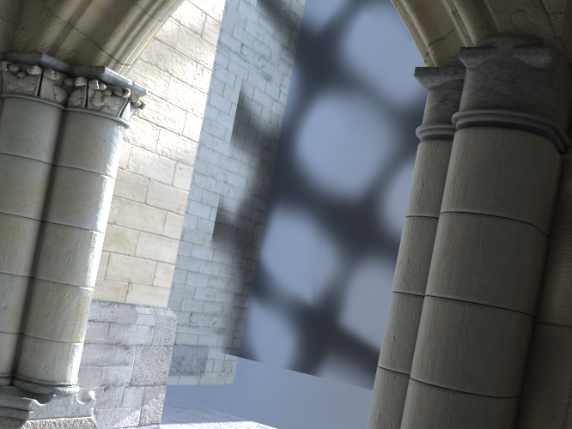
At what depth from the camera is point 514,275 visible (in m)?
2.00

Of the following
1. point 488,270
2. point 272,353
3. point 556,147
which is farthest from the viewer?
point 272,353

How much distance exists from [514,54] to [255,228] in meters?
2.72

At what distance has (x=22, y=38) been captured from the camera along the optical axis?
10.1ft

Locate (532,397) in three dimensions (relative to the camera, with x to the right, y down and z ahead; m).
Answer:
(0.69, 0.52, 2.13)

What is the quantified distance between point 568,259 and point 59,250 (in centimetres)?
189

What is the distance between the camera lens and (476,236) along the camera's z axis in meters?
2.00

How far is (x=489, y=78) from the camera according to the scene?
81.5 inches

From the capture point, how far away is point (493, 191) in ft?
6.59

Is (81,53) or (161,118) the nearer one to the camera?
(81,53)

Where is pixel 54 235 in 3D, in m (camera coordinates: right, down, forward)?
(-0.92, 0.08, 3.00)

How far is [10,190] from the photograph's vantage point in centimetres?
295

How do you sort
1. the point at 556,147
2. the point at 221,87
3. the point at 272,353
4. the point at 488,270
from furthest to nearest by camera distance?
the point at 272,353, the point at 221,87, the point at 556,147, the point at 488,270

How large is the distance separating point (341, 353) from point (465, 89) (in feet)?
7.63

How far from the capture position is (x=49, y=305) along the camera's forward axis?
2966mm

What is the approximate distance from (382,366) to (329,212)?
2.17m

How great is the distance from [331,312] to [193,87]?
4.76 ft

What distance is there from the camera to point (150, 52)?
382cm

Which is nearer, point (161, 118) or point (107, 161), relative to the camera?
point (107, 161)

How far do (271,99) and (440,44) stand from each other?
242 centimetres

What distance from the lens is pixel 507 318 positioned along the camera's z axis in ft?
6.52

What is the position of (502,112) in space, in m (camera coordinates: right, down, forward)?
(0.56, -0.26, 2.02)
